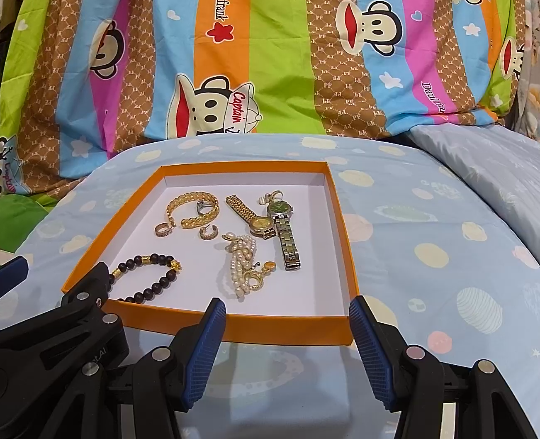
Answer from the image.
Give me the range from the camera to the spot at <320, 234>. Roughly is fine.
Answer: Somewhere near 9 inches.
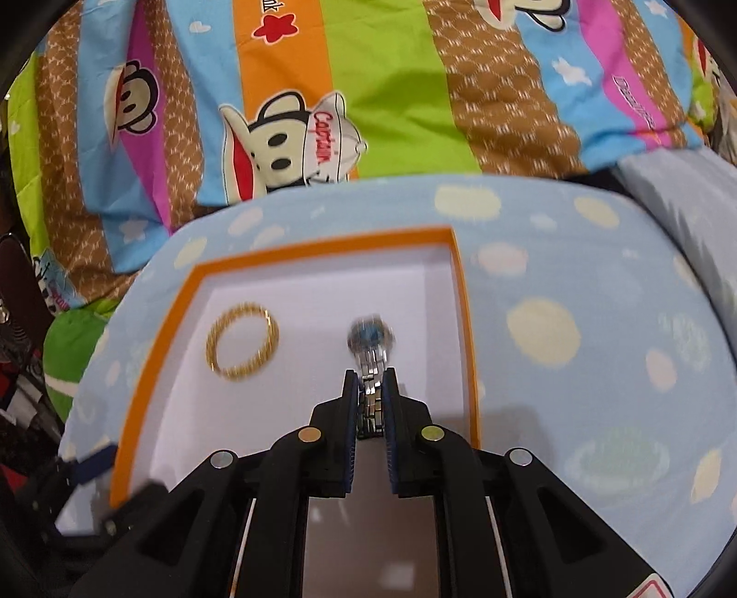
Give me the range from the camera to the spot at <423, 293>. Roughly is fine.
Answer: Somewhere near 7 inches.
